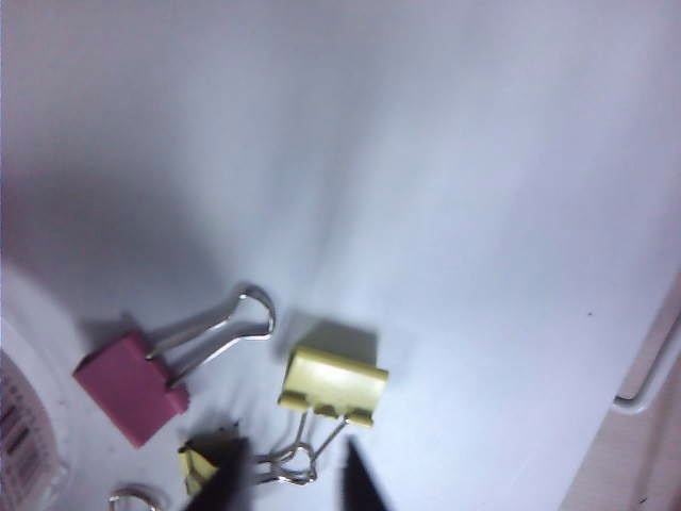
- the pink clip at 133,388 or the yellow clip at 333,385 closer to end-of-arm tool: the yellow clip
